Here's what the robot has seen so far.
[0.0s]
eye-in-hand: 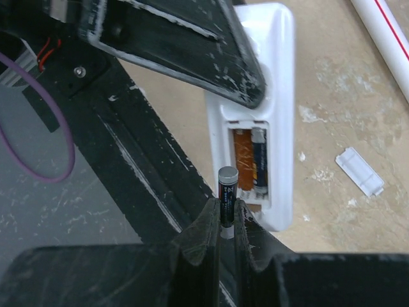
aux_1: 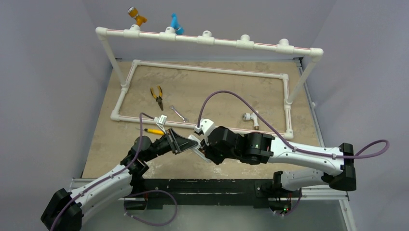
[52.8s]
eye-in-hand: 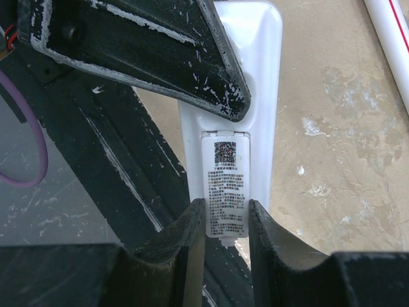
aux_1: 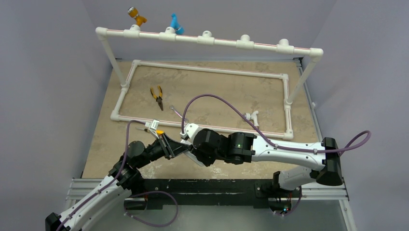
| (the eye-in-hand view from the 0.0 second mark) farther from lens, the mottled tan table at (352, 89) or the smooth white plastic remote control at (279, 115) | the mottled tan table |
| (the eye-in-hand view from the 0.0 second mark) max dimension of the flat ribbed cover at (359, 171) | 2.4 inches |
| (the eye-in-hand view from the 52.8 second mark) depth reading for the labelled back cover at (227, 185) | 5.5 inches |
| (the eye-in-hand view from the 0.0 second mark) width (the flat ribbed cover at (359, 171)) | 1.0 inches |
